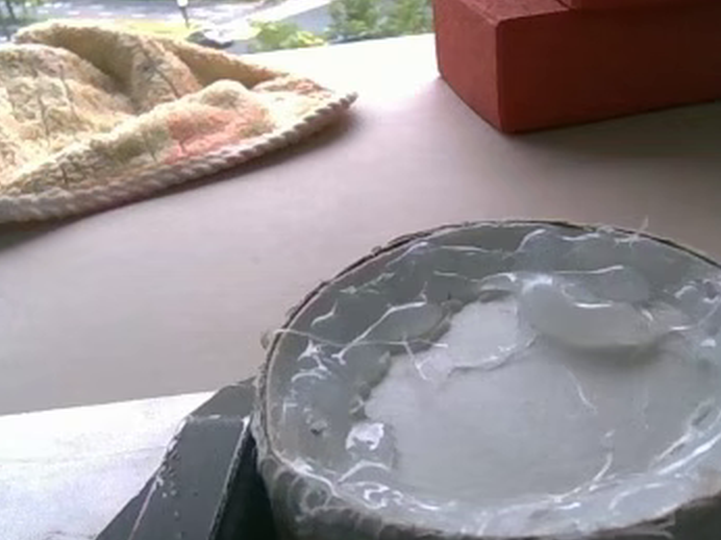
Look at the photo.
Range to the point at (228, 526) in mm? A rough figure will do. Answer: Its depth is about 67 millimetres.
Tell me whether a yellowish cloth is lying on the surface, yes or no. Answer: Yes
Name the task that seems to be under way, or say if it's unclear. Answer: Unclear; possibly approaching items on a surface
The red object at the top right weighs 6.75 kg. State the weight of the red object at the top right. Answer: 6.75 kg
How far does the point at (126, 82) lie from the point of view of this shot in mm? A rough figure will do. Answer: Roughly 420 millimetres.
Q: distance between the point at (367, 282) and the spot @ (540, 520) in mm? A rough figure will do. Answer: It comes to 38 millimetres.
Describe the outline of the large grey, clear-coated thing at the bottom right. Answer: It has a rounded, oval-looking outline.
